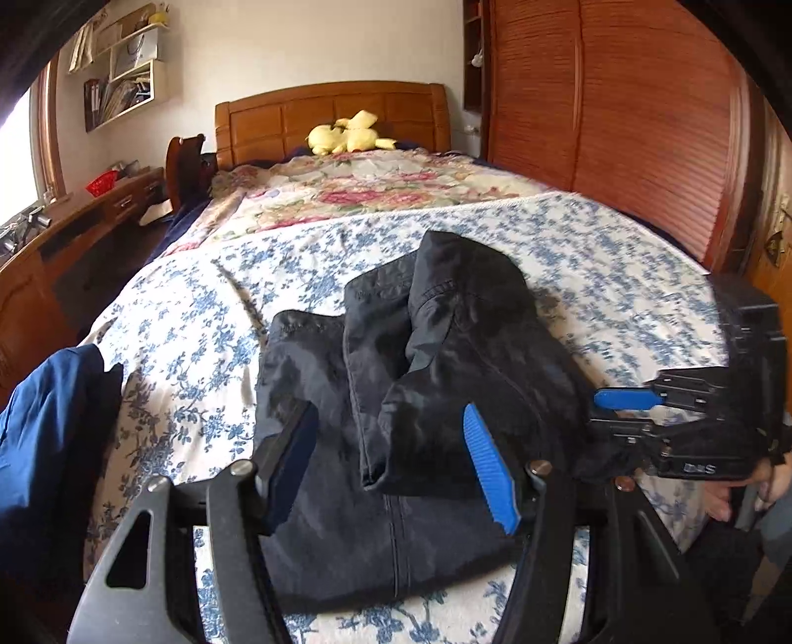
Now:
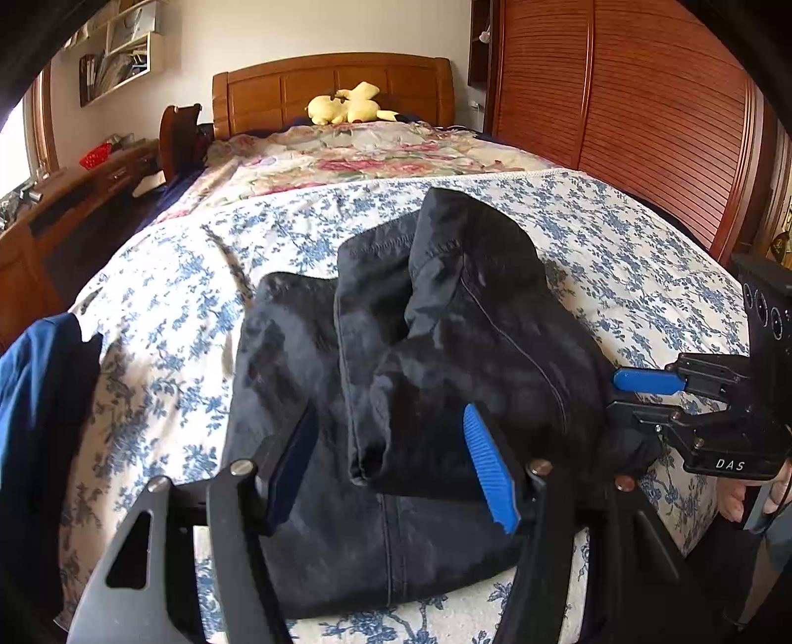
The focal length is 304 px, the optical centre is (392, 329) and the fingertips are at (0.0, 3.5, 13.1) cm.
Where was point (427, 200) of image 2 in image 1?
[423, 242]
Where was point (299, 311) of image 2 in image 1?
[312, 348]
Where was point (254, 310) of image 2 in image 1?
[270, 346]
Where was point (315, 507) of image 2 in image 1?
[332, 513]
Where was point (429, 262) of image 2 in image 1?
[426, 303]
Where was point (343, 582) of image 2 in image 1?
[358, 578]
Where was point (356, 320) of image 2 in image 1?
[363, 356]
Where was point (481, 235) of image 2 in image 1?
[472, 274]
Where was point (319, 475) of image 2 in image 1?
[335, 486]
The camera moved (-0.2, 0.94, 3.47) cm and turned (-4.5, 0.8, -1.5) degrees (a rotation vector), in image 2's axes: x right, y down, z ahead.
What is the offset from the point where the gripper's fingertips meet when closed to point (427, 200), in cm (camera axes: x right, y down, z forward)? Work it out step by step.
Same point in image 1: (423, 242)
Lens distortion: too large to triangulate
Depth by eye ≈ 27.4 cm
Right of the camera ≈ 3.3 cm
Down from the camera ≈ -12.4 cm
Offset = (right, down, depth) − fingertips = (3.3, -12.4, 27.4) − (0.0, 3.5, 13.1) = (3.3, -15.9, 14.3) cm
Would closing now pinch that exact spot? no
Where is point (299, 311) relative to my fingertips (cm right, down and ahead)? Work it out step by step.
Same point in image 1: (312, 348)
Lens distortion: too large to triangulate
Depth by eye ≈ 26.0 cm
Right of the camera ≈ -8.3 cm
Down from the camera ≈ -1.5 cm
Offset = (right, down, depth) − fingertips = (-8.3, -1.5, 26.0) − (0.0, 3.5, 13.1) = (-8.3, -5.0, 12.9) cm
Would closing now pinch that exact spot? no
